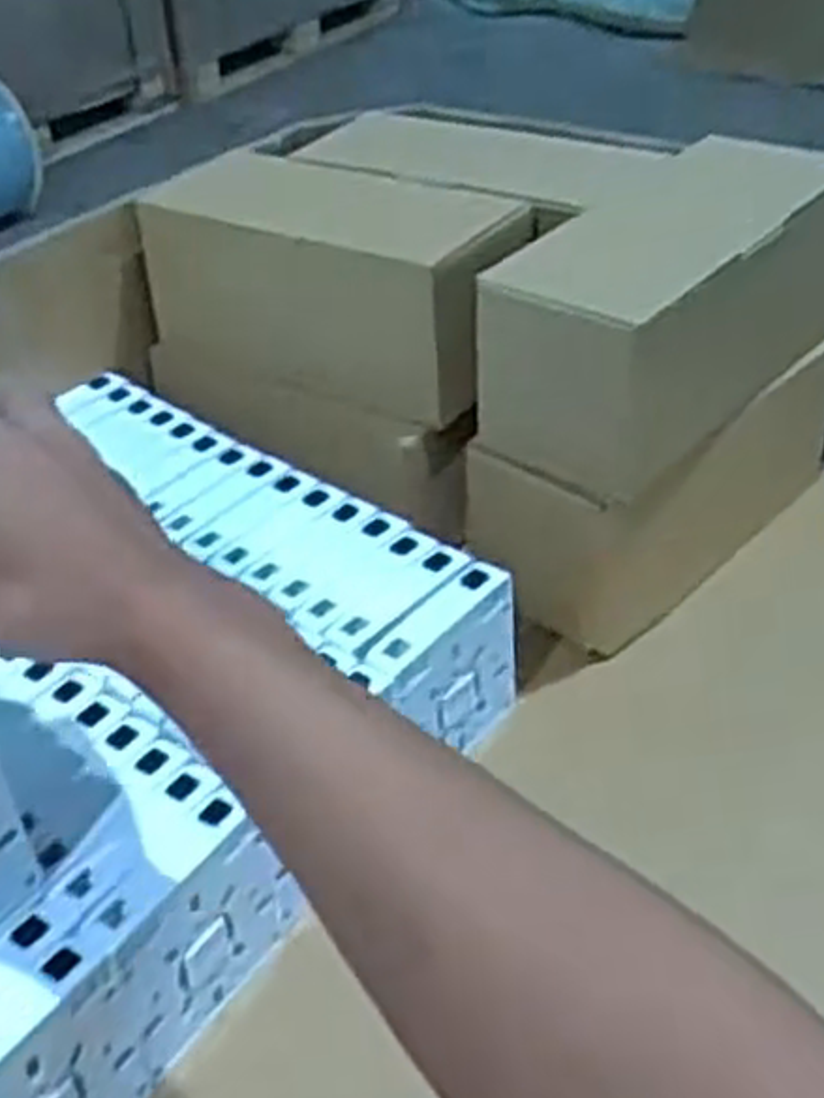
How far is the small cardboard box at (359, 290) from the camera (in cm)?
77.7
